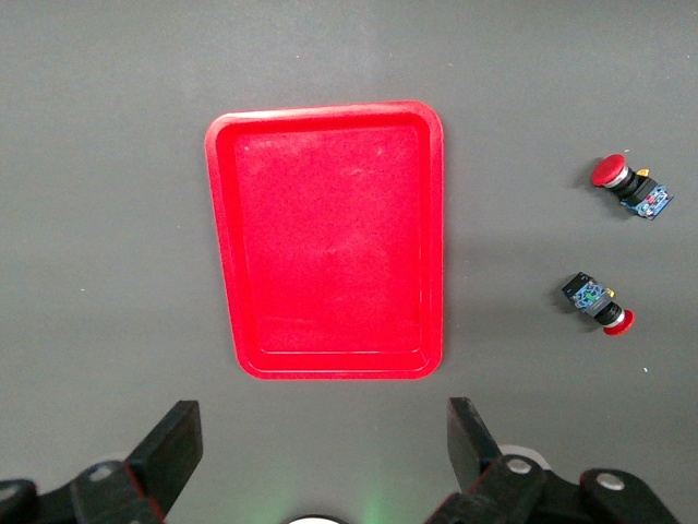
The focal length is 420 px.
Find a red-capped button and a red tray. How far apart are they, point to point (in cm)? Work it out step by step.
Red-capped button: at (609, 168), depth ≈ 45.4 cm
Red tray: at (328, 193), depth ≈ 50.5 cm
Difference across the image ≈ 30.7 cm
Depth difference = 50.5 - 45.4 = 5.1 cm
Straight-line distance = sqrt(difference across the image^2 + depth difference^2) = sqrt(30.7^2 + 5.1^2) = 31.1 cm
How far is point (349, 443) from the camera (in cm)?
60.7
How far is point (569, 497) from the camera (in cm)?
10.0
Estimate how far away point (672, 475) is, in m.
0.58
